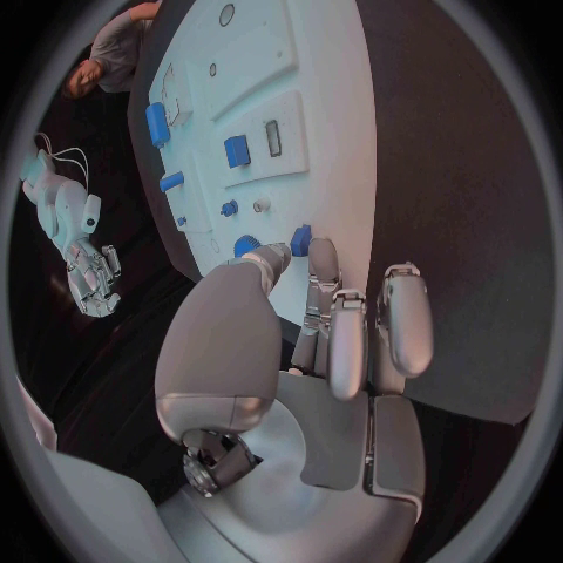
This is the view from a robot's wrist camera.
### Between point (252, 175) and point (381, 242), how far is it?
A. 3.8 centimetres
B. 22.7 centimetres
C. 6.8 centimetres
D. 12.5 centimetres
D

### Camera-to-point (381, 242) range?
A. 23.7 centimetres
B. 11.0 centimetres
B

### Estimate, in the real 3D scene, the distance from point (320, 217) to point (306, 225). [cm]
1.5 centimetres

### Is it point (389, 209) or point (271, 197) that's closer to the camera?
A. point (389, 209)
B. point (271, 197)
A

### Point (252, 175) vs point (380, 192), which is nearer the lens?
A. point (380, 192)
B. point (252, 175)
A

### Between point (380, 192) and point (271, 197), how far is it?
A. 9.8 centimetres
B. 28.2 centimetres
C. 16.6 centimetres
A

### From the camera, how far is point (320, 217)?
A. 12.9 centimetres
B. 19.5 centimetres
A

